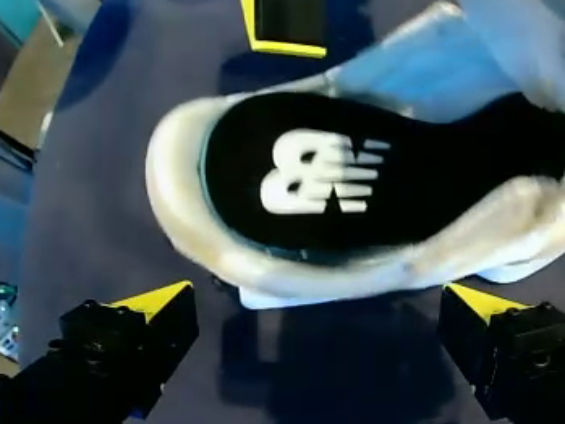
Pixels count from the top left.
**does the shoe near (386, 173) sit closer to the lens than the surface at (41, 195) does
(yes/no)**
yes

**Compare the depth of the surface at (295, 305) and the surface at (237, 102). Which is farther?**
the surface at (295, 305)

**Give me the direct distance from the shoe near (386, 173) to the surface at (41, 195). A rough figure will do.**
29 cm

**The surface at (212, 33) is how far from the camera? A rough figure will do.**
26 cm

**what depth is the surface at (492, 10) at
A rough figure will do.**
8 cm

